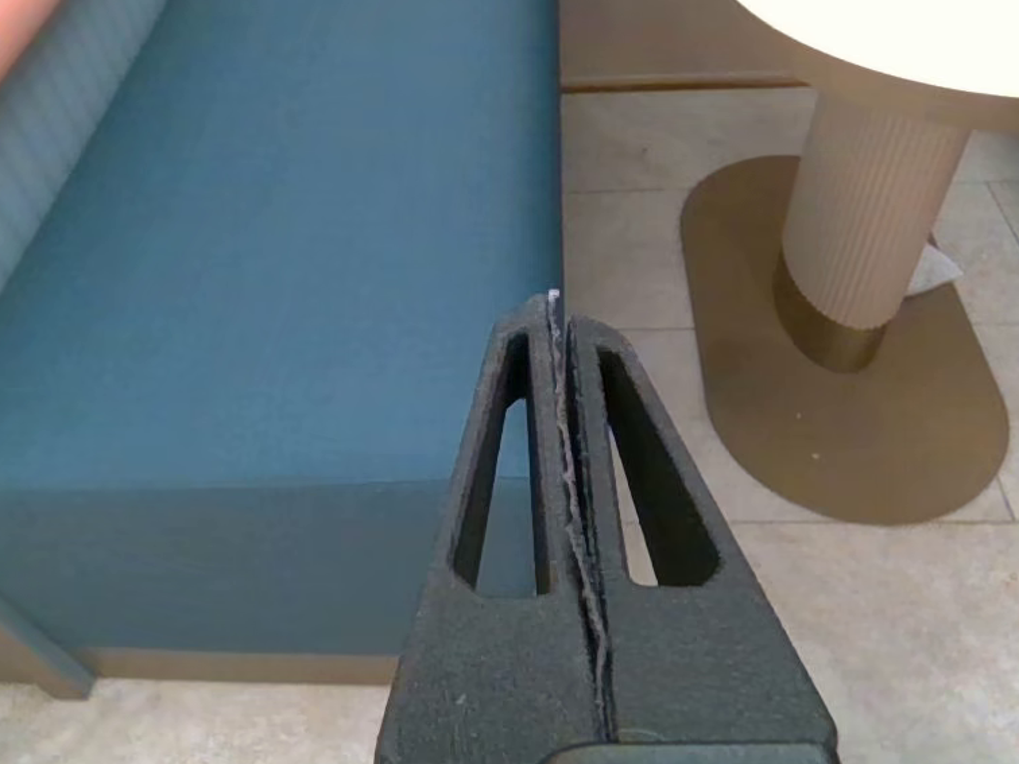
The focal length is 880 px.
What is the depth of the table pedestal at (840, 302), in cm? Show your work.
Actual span ≈ 48.8 cm
Edges: (815, 114), (871, 523)
Apparent span = sqrt((871 - 815)^2 + (523 - 114)^2) = 413 px
Distance = focal length * actual span / apparent span = 880 * 48.8 / 413 = 104.0 cm
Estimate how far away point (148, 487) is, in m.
0.639
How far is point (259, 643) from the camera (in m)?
0.843
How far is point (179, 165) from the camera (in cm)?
86.6
